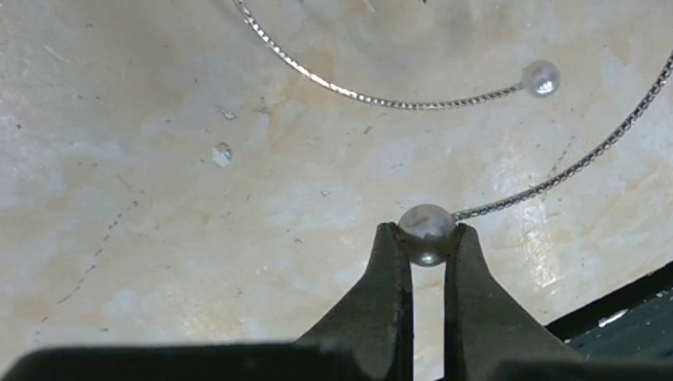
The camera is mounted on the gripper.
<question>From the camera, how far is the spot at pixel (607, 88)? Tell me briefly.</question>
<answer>That's 8.5 in.</answer>
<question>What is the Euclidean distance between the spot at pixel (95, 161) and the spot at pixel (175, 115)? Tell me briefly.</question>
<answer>They're about 1.1 in apart.</answer>
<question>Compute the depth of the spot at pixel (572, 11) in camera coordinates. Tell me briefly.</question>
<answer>Looks like 7.6 in.</answer>
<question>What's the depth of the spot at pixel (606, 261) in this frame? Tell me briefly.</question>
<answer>It's 10.8 in away.</answer>
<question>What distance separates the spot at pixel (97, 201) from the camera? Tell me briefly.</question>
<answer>Approximately 7.9 in.</answer>
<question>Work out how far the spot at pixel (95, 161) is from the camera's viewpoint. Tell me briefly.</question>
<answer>I'd say 7.6 in.</answer>
